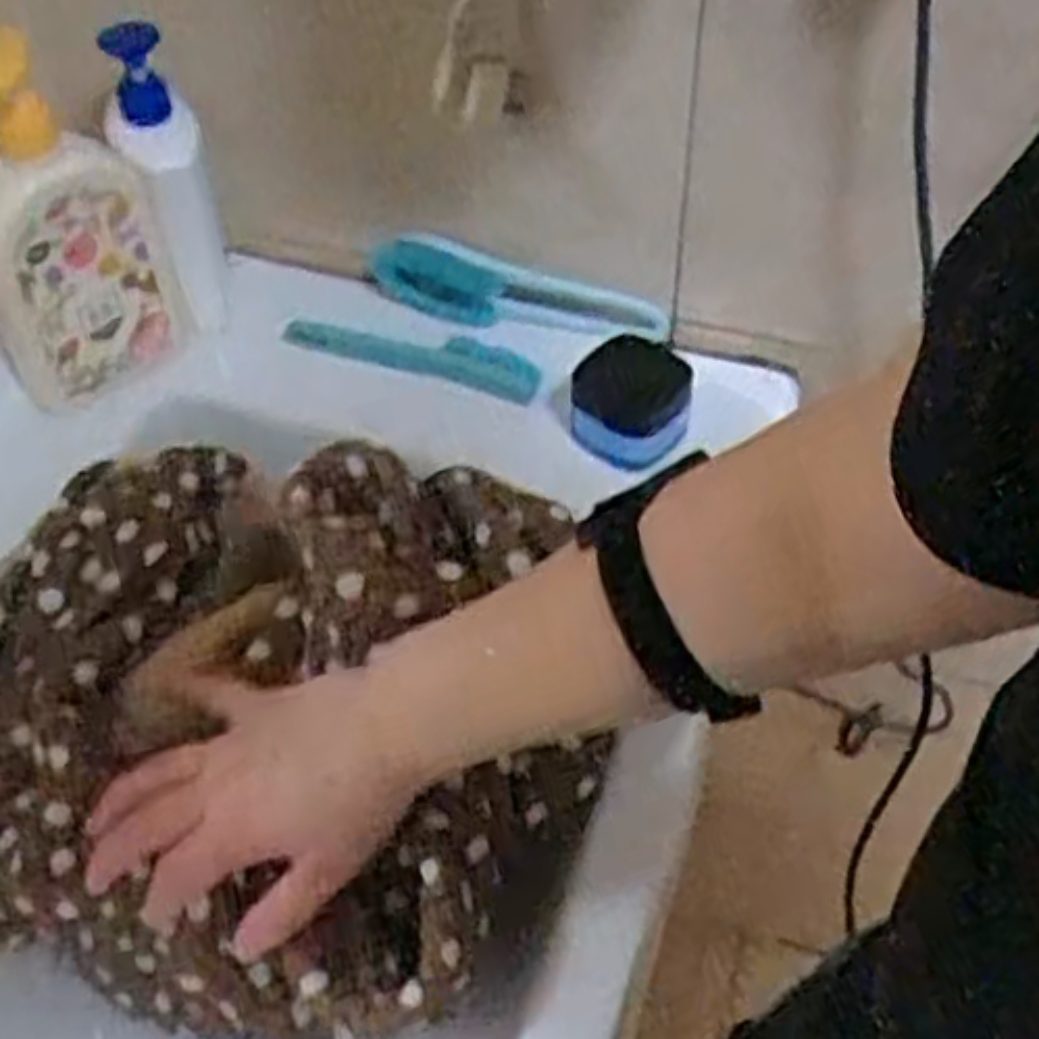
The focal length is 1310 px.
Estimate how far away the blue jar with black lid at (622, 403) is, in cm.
78.6
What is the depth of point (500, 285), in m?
0.83
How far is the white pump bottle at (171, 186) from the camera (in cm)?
79.9
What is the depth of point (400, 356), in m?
0.82
